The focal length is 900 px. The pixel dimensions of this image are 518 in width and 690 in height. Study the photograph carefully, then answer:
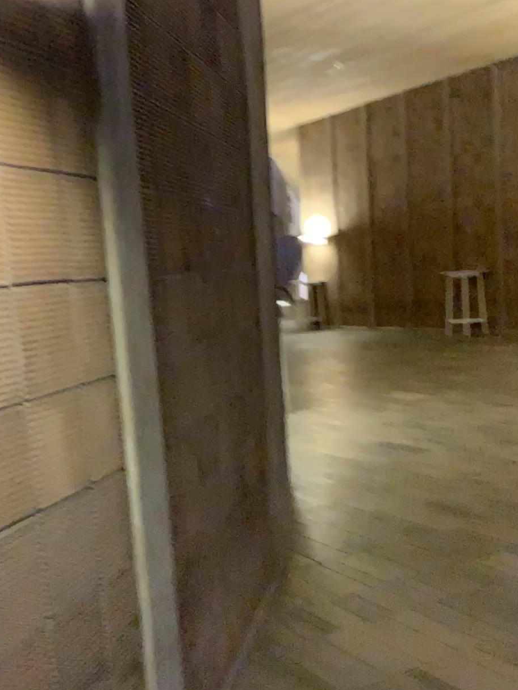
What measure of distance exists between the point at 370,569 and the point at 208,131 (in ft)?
7.37

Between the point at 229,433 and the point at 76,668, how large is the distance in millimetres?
1705

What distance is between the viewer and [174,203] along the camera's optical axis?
3113mm

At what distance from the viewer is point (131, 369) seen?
8.25 feet

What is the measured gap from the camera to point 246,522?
163 inches

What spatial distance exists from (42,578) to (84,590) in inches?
8.9

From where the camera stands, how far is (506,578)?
423cm

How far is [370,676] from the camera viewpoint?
3308 millimetres

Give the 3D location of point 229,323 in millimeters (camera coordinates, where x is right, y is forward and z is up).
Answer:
(-123, 3796, 90)

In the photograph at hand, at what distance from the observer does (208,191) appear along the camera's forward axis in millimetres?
3526

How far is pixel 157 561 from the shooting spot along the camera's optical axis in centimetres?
260

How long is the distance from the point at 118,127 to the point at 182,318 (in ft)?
2.79

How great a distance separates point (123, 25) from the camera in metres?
2.55

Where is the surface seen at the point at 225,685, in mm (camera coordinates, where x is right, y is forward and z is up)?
(-122, 3265, -1257)

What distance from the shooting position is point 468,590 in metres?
4.10

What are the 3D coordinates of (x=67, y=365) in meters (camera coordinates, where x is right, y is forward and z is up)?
(-0.46, 2.18, -0.05)
